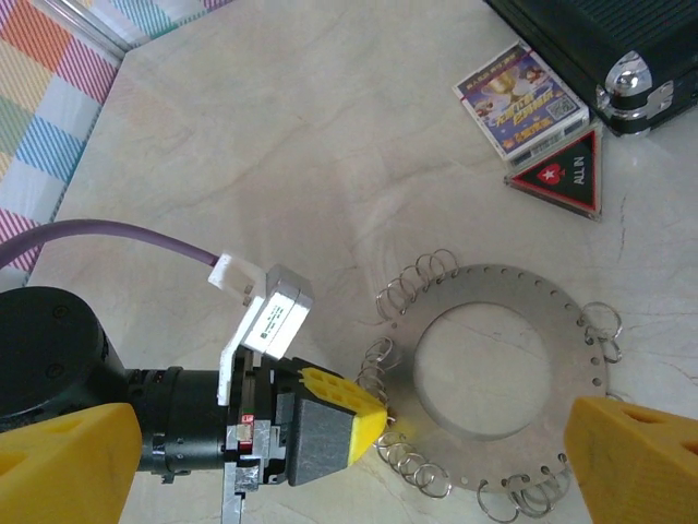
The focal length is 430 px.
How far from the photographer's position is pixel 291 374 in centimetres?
26.0

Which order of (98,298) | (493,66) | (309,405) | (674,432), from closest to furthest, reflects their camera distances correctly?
(674,432) < (309,405) < (493,66) < (98,298)

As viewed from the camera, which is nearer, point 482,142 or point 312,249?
point 482,142

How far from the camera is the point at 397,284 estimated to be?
1.068ft

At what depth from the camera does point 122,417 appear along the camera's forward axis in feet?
0.30

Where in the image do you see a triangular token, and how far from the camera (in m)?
(560,180), 0.279 m

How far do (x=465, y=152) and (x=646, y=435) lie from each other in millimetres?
290

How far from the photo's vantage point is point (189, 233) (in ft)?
1.62

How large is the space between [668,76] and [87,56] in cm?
94.6

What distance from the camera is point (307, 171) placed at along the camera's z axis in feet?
1.39

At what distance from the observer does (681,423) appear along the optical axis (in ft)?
0.25

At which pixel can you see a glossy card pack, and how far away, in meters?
[521,96], 0.303 meters

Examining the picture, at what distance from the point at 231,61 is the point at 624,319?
0.56 m

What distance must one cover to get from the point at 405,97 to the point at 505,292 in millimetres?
206

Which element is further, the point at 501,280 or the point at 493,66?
the point at 493,66

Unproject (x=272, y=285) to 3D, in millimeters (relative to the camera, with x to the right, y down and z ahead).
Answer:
(-37, 11, 220)

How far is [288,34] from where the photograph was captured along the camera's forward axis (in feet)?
1.74

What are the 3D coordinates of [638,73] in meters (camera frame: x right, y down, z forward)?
(0.151, -0.097, 0.217)

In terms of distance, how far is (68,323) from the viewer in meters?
0.18
